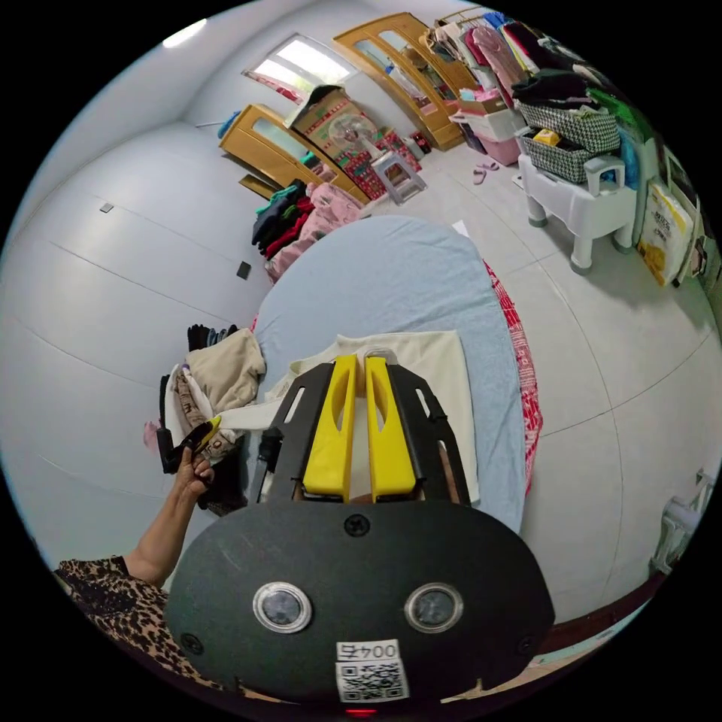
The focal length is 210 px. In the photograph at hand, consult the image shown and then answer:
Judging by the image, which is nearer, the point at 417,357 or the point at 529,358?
the point at 529,358

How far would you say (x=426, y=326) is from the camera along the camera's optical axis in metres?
0.337

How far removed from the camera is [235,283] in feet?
4.458

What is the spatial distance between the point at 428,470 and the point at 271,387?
0.686 metres

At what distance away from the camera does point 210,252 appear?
121.3cm

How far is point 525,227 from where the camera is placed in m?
0.933

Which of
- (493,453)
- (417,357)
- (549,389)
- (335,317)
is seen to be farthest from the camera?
(549,389)

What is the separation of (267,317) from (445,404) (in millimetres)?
888

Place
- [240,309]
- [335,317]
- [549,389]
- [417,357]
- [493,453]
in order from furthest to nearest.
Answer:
[240,309], [549,389], [335,317], [417,357], [493,453]

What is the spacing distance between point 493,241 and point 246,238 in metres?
1.990

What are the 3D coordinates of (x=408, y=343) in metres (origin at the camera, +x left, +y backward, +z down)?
(-0.080, -0.351, -0.041)

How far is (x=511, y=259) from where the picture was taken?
0.979 meters

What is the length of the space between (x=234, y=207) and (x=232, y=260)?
724 millimetres

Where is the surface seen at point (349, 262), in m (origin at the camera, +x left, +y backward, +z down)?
(0.035, -0.564, -0.304)

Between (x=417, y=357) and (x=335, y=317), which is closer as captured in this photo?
(x=417, y=357)

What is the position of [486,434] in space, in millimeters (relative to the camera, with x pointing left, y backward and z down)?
(-160, -232, 86)

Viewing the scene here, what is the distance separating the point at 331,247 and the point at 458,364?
0.631 m

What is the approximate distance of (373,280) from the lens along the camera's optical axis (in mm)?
466

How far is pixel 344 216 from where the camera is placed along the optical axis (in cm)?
170.2

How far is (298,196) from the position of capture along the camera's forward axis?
139.6 centimetres

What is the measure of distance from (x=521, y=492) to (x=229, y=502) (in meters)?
0.824

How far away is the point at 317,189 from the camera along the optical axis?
163.8 cm

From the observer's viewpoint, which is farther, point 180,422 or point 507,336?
point 180,422
